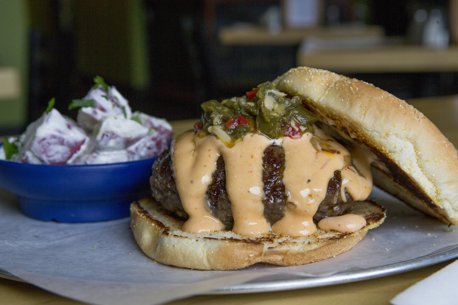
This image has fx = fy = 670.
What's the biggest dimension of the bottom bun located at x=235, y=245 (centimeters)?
~10.9 cm
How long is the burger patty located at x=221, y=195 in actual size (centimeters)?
~9.5 cm
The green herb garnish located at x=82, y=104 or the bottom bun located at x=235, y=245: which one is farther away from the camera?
the green herb garnish
